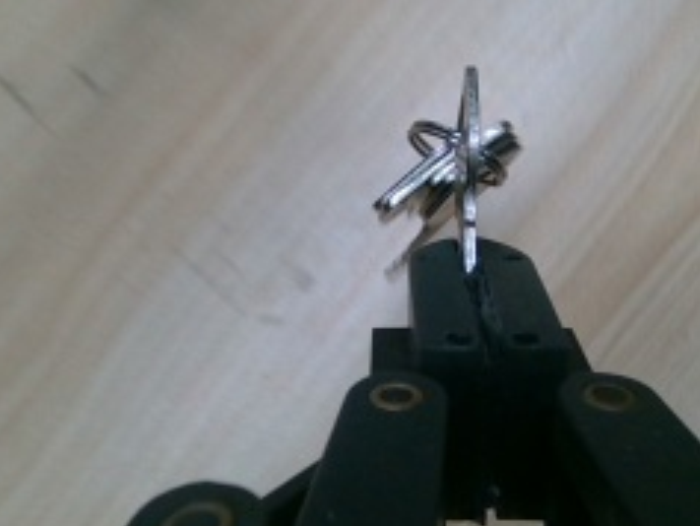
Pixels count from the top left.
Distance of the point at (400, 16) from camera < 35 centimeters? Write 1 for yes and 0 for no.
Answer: 1
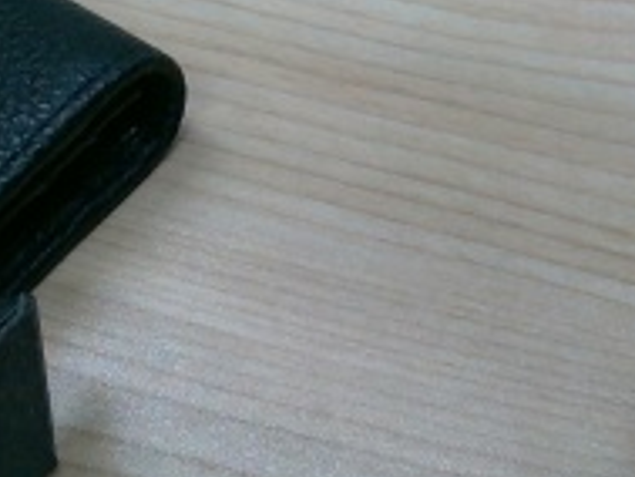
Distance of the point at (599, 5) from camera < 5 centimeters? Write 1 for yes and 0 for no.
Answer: 0
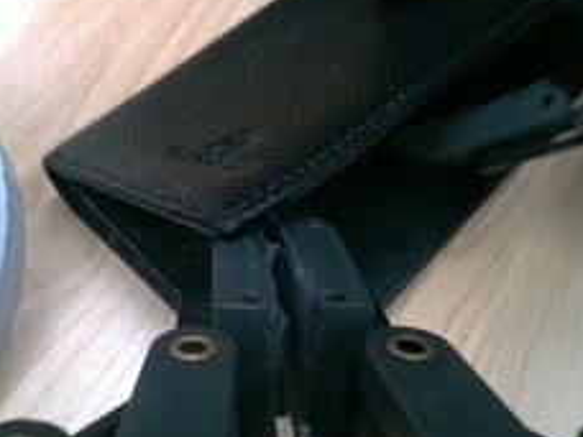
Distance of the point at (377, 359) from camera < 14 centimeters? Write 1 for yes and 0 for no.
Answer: 1
